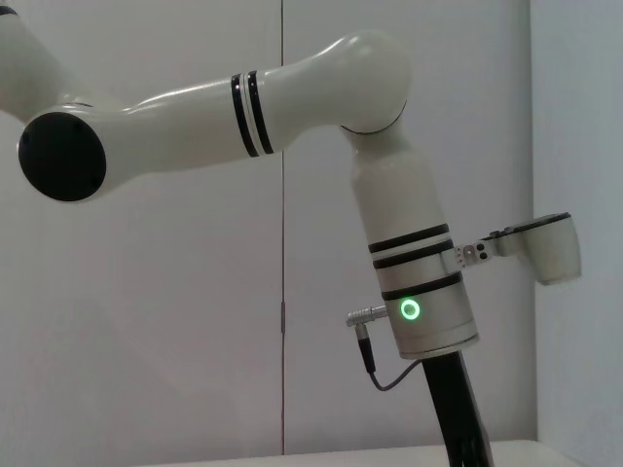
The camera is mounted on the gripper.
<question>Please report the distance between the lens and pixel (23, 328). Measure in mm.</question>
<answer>786 millimeters</answer>
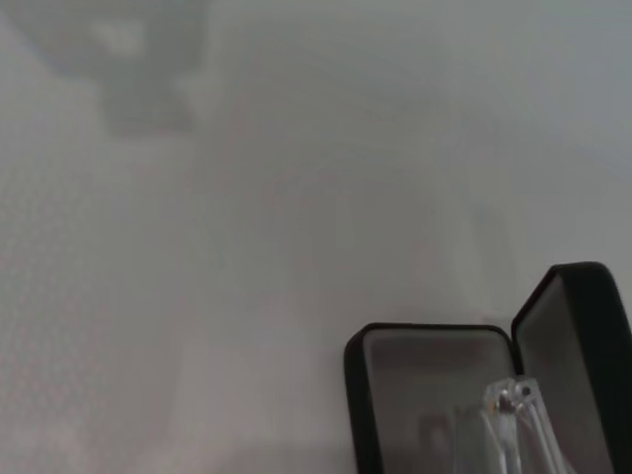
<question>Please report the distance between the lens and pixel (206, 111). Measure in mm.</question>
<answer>292 millimeters</answer>
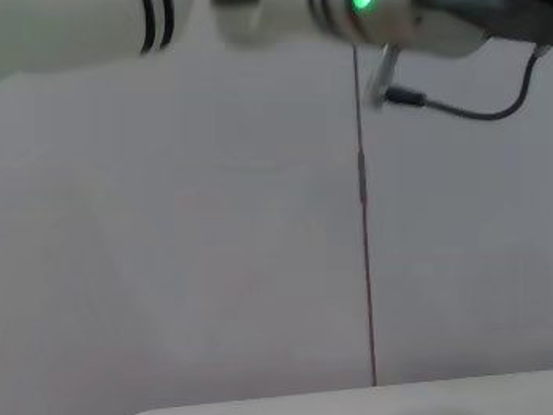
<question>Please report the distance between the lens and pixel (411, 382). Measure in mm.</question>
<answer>879 millimeters</answer>
